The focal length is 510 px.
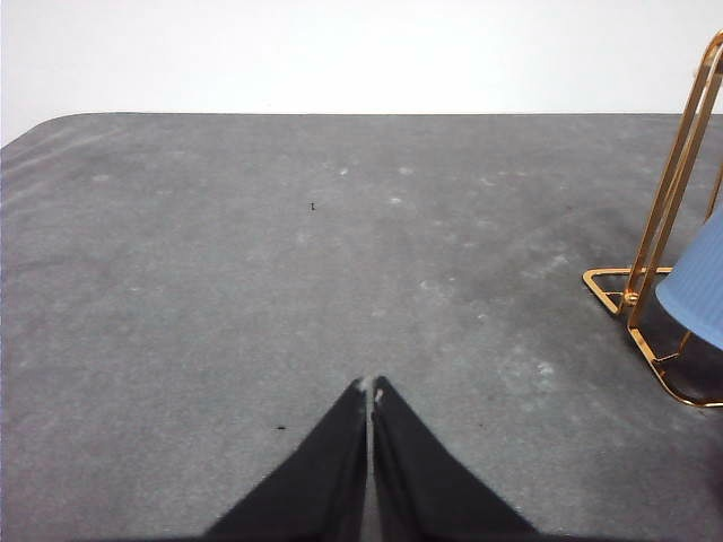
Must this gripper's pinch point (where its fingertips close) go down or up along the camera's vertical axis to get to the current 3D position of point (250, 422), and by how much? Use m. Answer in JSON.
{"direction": "down", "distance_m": 0.047}

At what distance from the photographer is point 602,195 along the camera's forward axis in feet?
1.626

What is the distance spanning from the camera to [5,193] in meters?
0.484

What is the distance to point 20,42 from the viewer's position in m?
0.639

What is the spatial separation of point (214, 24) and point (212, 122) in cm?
11.8

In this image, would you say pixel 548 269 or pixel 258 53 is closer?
pixel 548 269

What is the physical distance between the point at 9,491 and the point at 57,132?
0.531 metres

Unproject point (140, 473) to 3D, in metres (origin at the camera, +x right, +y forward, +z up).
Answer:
(-0.105, 0.236, -0.093)

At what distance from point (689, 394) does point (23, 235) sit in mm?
485

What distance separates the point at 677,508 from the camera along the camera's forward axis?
22.4 cm

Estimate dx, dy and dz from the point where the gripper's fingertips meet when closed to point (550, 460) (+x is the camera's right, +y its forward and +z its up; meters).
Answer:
(0.085, 0.122, -0.060)

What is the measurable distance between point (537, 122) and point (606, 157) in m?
0.135

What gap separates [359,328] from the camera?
0.324m

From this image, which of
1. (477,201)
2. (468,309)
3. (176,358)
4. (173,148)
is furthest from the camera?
(173,148)

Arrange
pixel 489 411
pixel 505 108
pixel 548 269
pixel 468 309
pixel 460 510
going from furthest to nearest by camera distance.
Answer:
pixel 505 108, pixel 548 269, pixel 468 309, pixel 489 411, pixel 460 510

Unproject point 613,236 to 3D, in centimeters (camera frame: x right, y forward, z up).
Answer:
(20.3, 42.8, 2.9)

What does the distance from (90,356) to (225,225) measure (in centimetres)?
16.7

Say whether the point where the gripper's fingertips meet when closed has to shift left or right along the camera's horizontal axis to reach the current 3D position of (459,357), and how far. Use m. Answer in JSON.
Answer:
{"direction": "right", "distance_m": 0.052}

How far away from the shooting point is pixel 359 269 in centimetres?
38.1

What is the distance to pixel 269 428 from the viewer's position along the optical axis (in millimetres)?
258

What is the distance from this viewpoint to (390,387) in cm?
11.9

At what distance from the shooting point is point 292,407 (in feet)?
0.885

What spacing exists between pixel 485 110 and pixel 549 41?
0.376 feet

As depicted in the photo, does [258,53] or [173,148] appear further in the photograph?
[258,53]

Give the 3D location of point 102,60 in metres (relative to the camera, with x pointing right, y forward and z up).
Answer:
(-0.341, 0.657, 0.269)

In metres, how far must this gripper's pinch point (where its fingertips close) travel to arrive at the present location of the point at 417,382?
0.167
